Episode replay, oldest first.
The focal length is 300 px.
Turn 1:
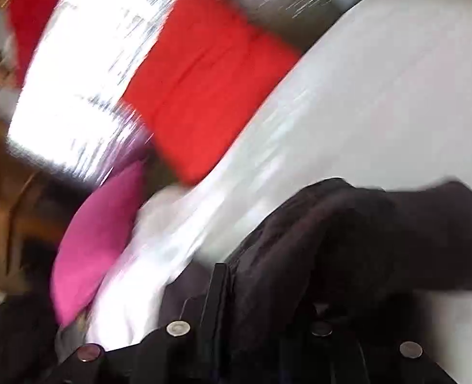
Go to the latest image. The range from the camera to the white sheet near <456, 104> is 7.2 in.
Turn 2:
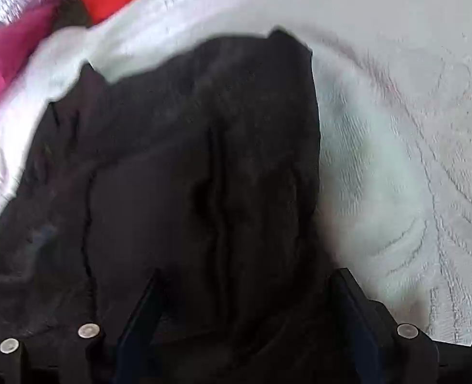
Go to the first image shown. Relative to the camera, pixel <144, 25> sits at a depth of 26.6 in.
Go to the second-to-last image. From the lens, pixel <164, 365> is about 2.6 in away.
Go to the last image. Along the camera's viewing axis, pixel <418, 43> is 5.7 in out.
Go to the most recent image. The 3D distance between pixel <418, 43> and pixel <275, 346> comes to 7.4 in.
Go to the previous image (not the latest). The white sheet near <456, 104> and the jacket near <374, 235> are 6.7 in apart.
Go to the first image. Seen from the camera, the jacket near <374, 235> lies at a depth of 4.2 in.
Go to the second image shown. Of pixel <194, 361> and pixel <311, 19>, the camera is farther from pixel <311, 19>.
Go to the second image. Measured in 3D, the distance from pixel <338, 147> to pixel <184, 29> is 8.5 in.
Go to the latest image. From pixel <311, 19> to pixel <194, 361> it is 9.0 in.
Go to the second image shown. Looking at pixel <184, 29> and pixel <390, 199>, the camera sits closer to pixel <390, 199>.
